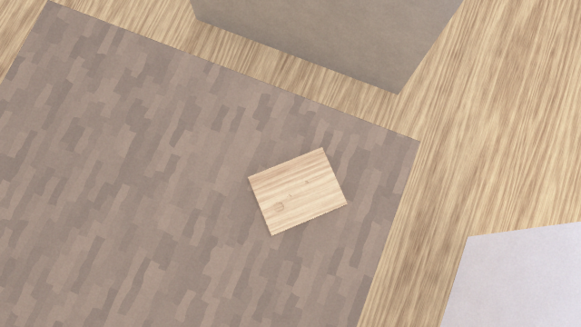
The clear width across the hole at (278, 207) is 16 millimetres.
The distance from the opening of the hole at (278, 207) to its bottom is 5 millimetres.
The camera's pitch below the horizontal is 78 degrees.
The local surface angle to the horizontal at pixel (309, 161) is 0 degrees.
